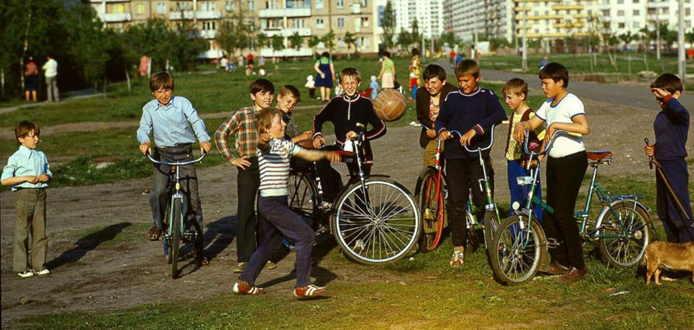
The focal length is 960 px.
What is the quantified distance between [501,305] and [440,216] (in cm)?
208

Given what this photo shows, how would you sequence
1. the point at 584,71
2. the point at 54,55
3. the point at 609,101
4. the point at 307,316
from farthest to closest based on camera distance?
the point at 584,71
the point at 54,55
the point at 609,101
the point at 307,316

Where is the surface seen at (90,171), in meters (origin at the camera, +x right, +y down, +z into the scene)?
(-4.51, 0.12, 16.83)

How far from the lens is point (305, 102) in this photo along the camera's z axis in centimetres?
3450

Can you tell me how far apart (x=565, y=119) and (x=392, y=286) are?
6.32 ft

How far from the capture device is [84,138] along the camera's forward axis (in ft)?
78.9

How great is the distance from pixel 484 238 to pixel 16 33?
1367 inches

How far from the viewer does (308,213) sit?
30.9 feet

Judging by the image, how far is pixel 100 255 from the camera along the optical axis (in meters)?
10.3

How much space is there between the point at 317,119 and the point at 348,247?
56.6 inches

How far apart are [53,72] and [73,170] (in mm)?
23425

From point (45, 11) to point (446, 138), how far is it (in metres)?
36.3

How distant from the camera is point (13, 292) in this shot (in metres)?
8.88

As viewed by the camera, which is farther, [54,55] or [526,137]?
[54,55]

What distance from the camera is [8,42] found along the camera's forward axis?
124ft

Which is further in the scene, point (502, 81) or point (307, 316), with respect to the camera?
point (502, 81)

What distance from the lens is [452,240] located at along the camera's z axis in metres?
8.54

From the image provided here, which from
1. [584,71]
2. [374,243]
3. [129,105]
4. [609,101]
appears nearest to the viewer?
[374,243]

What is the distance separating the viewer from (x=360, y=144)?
895cm

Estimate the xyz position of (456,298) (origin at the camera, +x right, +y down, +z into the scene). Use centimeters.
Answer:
(83, 101, 726)

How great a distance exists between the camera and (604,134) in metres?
19.9

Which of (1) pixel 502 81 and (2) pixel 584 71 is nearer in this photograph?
(1) pixel 502 81

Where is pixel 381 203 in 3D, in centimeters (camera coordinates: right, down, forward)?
(32, 35, 890)
